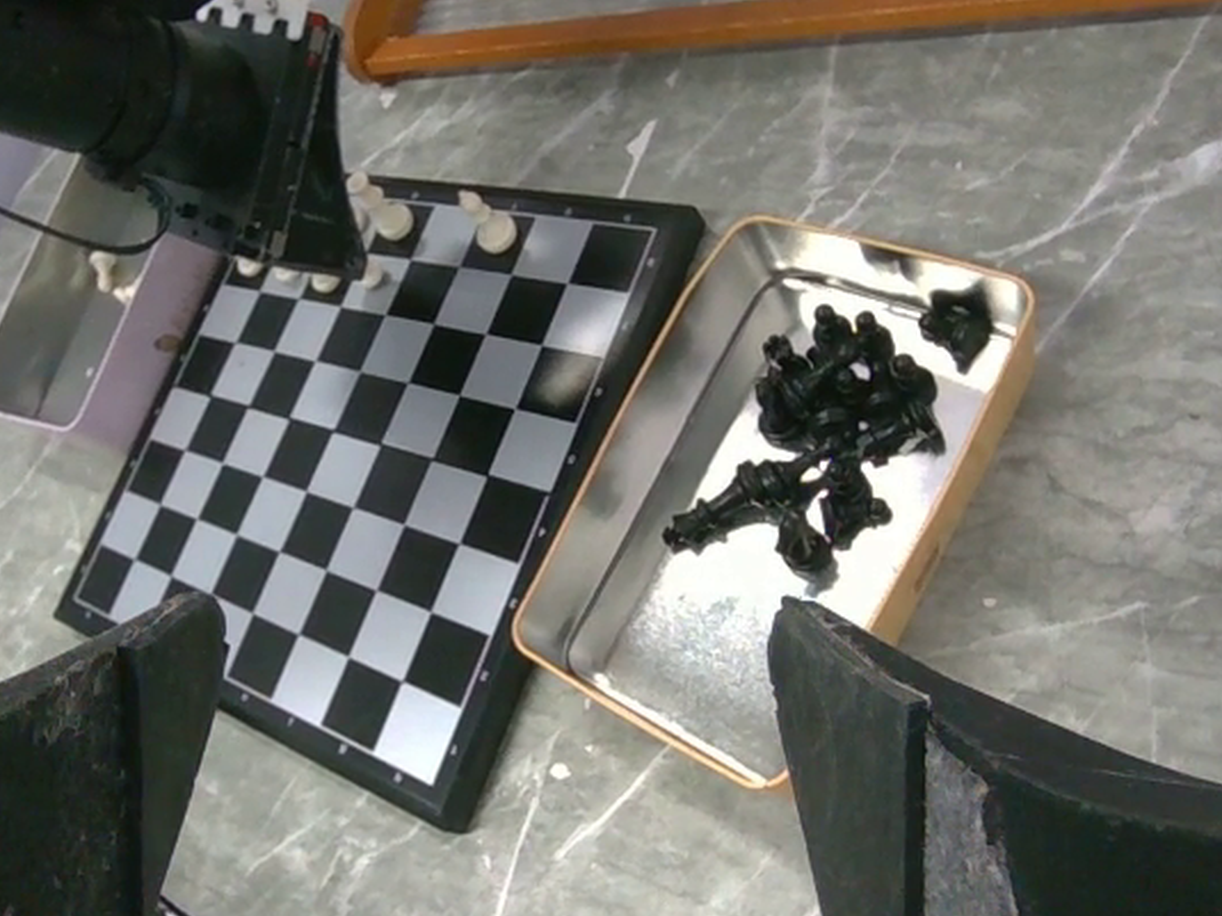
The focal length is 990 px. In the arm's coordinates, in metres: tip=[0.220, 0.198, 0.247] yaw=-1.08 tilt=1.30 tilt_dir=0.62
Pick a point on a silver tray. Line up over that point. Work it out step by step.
Silver tray: at (638, 617)
Where the gripper would land: (819, 792)
Offset right in the image ~ -0.064 m
Offset up in the image ~ 0.071 m
Image right, in the arm's axes = (cos(yaw), sin(yaw)) = (cos(-1.08), sin(-1.08)) = (0.471, -0.882)
Image up, in the arm's axes = (-sin(yaw), cos(yaw)) = (0.882, 0.471)
Move = offset right * image right + offset up * image up = -0.064 * (0.471, -0.882) + 0.071 * (0.882, 0.471) = (0.032, 0.090) m
Goal = tip + move = (0.220, 0.198) + (0.032, 0.090) = (0.252, 0.288) m
Distance to move = sqrt(0.032**2 + 0.090**2) = 0.096 m
Lined up before the move (within 0.02 m)? 0.096 >= 0.02, so no
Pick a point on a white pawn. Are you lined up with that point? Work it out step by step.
White pawn: at (496, 231)
Where the gripper would land: (819, 792)
Offset right in the image ~ -0.116 m
Offset up in the image ~ 0.259 m
Image right, in the arm's axes = (cos(yaw), sin(yaw)) = (cos(-1.08), sin(-1.08)) = (0.471, -0.882)
Image up, in the arm's axes = (-sin(yaw), cos(yaw)) = (0.882, 0.471)
Move = offset right * image right + offset up * image up = -0.116 * (0.471, -0.882) + 0.259 * (0.882, 0.471) = (0.174, 0.224) m
Goal = tip + move = (0.220, 0.198) + (0.174, 0.224) = (0.394, 0.422) m
Distance to move = sqrt(0.174**2 + 0.224**2) = 0.284 m
Lined up (within 0.02 m)? 0.284 >= 0.02, so no
